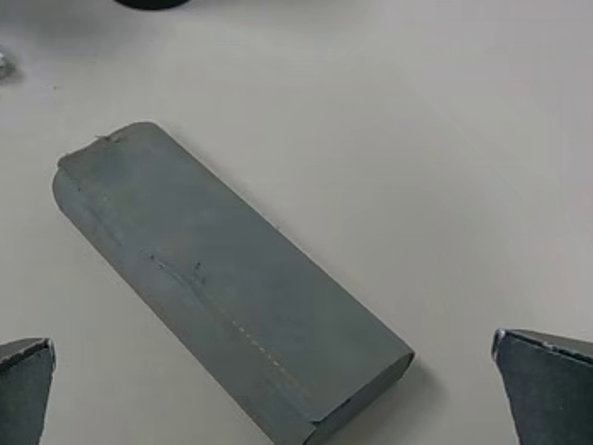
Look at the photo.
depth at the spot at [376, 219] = 0.293m.
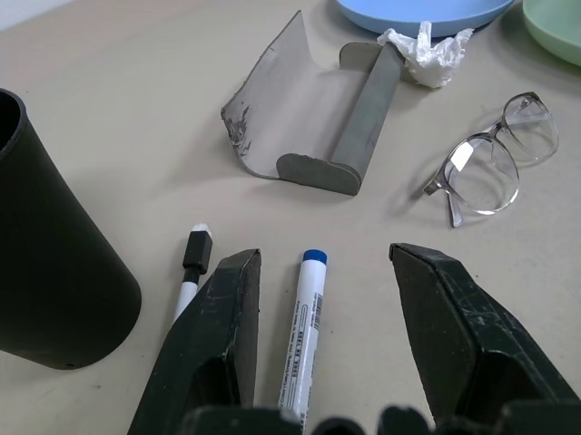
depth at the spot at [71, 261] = 0.123m.
